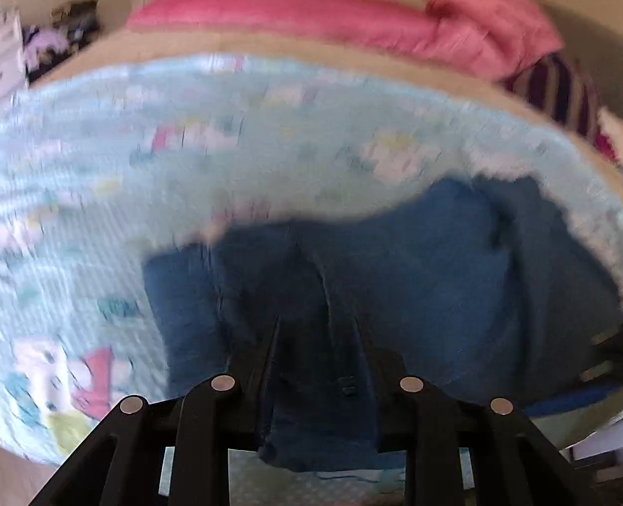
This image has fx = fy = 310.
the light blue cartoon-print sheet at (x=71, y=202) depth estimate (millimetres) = 220
